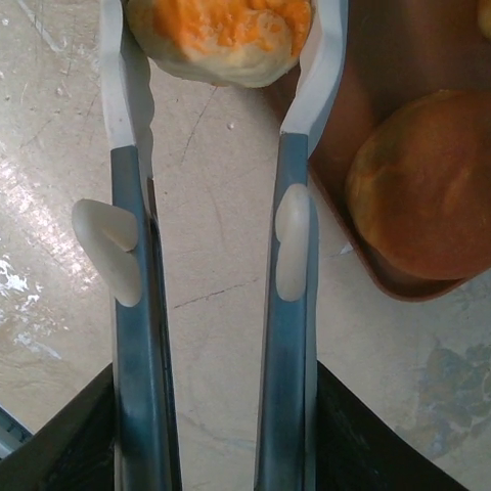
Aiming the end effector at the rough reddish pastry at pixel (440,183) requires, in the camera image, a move up.
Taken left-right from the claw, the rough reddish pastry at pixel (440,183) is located 9.6cm to the right.
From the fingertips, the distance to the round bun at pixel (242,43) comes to 9.3cm.
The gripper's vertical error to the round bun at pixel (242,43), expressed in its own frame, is 7.1cm up.
